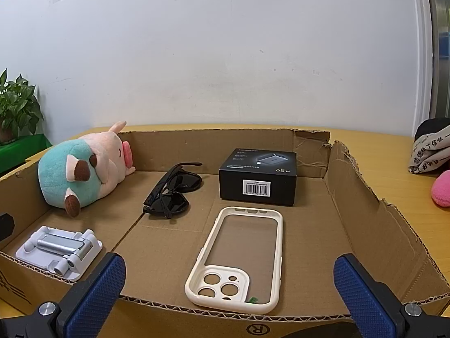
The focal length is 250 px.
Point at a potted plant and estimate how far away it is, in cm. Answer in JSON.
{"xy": [23, 113], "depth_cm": 81.3}
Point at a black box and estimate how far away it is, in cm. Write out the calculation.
Position in the image: (252, 175)
Endpoints: (218, 174), (296, 179)
Size in the image = sqrt((296 - 218)^2 + (179 - 174)^2) = 78 px
Actual size ≈ 10.1 cm
Depth = focal length * actual size / size in the image = 250 * 10.1 / 78 = 32.4 cm
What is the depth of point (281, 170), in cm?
31.8
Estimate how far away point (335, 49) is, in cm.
69.8
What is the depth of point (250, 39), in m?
0.733
